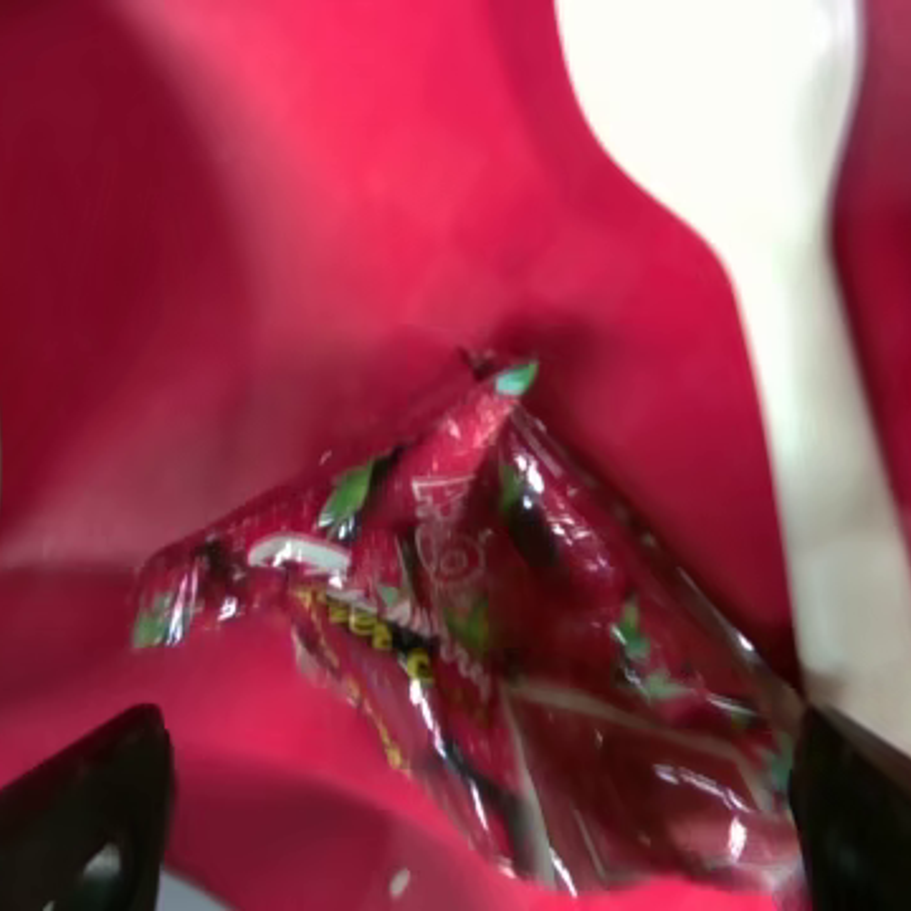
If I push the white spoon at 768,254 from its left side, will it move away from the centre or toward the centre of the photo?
Away from the centre

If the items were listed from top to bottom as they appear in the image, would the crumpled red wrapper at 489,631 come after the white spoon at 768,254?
Yes

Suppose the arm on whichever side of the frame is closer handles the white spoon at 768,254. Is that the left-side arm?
No

